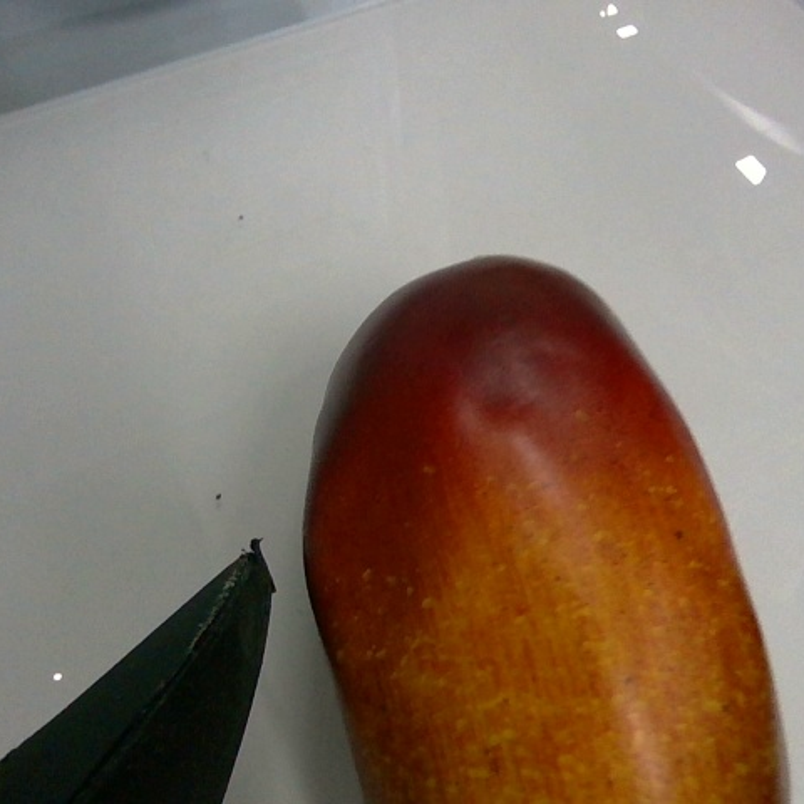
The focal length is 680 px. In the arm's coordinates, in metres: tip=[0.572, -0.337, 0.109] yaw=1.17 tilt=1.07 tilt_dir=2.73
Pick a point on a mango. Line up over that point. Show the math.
Mango: at (530, 572)
Where the gripper would land: (536, 569)
Offset right in the image ≈ -0.003 m
Offset up in the image ≈ -0.008 m
Image right, in the arm's axes = (cos(yaw), sin(yaw)) = (cos(1.17), sin(1.17)) = (0.390, 0.921)
Image up, in the arm's axes = (-sin(yaw), cos(yaw)) = (-0.921, 0.390)
Move = offset right × image right + offset up × image up = -0.003 × (0.390, 0.921) + (-0.008) × (-0.921, 0.390) = (0.006, -0.006) m
Target = tip + move = (0.572, -0.337) + (0.006, -0.006) = (0.578, -0.343) m
Distance to move = √(0.006² + (-0.006)²) = 0.008 m
Already lined up (within 0.02 m)? 0.008 < 0.02, so yes
